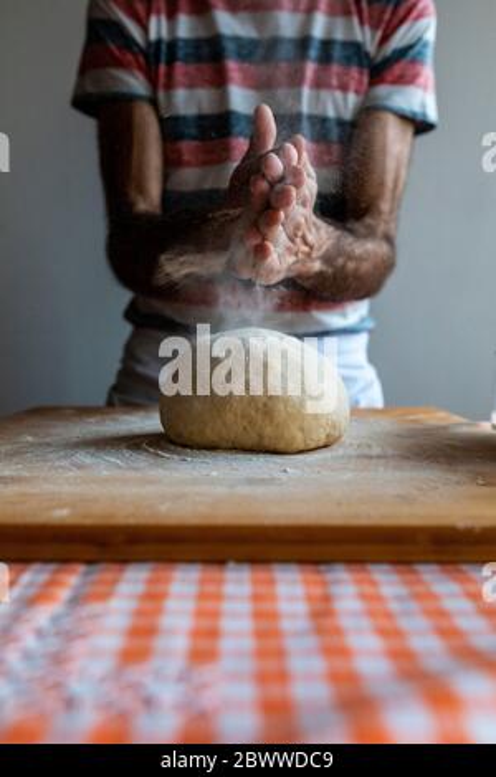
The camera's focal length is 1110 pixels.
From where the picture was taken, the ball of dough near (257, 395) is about 1.2 metres away.
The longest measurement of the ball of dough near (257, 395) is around 0.2 metres.
